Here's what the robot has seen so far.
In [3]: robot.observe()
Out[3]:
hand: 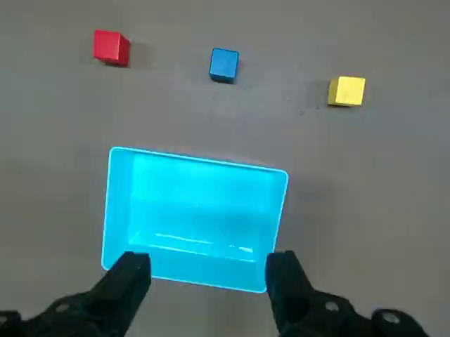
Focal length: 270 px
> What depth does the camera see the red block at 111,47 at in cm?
50.1 cm
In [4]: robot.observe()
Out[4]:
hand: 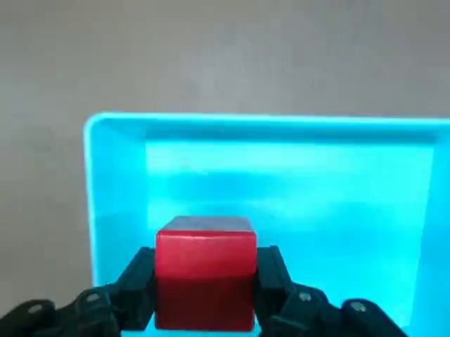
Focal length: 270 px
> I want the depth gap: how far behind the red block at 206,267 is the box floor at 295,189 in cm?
17.0 cm
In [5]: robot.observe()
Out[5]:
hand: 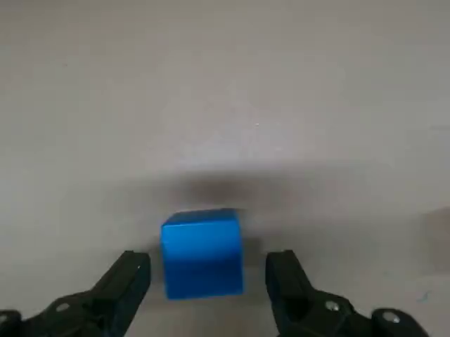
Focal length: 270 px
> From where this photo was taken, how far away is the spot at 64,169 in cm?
21.5 cm
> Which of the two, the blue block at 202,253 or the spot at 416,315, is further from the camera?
the spot at 416,315
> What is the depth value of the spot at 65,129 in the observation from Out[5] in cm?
21.5 cm
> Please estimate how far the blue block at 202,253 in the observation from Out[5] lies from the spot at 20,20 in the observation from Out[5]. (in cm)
23.2 cm
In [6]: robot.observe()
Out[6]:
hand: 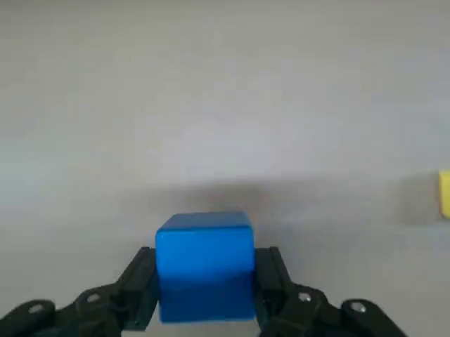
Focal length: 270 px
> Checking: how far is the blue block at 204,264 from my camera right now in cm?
12.2 cm
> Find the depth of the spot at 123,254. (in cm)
29.2 cm
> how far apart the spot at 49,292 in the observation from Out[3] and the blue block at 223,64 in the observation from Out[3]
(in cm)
65.1 cm
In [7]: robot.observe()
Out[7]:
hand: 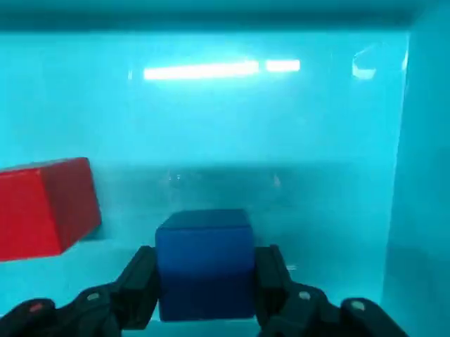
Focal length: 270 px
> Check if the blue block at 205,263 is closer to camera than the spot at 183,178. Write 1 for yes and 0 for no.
1
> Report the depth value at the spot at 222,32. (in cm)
17.1 cm
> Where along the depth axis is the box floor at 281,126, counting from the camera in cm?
18.1 cm
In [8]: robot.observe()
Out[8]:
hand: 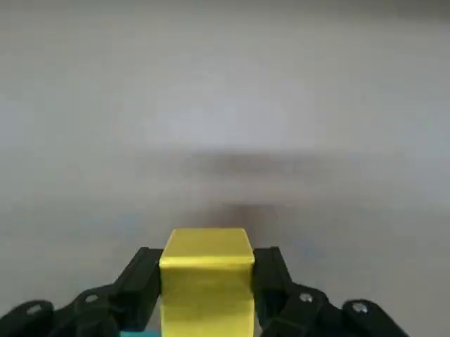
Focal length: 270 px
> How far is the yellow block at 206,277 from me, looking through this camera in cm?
12.6 cm
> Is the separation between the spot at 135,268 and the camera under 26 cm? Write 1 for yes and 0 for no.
1
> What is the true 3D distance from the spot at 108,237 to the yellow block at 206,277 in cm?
26.3 cm
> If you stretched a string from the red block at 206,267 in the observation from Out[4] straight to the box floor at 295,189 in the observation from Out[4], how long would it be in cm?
18.9 cm
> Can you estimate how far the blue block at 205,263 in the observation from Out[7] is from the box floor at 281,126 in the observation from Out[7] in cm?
10.3 cm
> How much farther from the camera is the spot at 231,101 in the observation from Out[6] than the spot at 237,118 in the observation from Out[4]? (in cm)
10.8 cm
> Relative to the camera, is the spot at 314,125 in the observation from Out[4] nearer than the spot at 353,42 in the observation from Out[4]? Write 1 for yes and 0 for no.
1
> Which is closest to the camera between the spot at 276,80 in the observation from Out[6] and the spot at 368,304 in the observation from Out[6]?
the spot at 368,304 in the observation from Out[6]
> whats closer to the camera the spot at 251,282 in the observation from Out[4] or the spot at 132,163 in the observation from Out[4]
the spot at 251,282 in the observation from Out[4]
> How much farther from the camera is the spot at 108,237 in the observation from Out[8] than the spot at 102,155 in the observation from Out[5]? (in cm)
12.9 cm
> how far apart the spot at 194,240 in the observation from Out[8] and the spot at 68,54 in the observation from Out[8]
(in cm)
30.2 cm
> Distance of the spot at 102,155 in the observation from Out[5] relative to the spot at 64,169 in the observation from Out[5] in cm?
3.3 cm
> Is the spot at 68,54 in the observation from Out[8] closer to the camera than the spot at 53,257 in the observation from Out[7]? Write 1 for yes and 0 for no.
0
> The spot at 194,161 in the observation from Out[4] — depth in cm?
28.6 cm
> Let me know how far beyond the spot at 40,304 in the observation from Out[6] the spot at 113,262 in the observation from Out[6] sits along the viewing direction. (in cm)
20.1 cm
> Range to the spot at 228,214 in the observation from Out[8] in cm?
33.7 cm
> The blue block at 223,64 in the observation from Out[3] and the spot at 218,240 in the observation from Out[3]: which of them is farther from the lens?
the spot at 218,240 in the observation from Out[3]
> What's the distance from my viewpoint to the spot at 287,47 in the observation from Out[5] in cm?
21.6 cm
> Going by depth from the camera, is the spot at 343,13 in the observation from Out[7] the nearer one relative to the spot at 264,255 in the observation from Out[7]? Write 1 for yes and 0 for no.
0
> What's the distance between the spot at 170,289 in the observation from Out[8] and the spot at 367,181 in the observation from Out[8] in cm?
28.3 cm
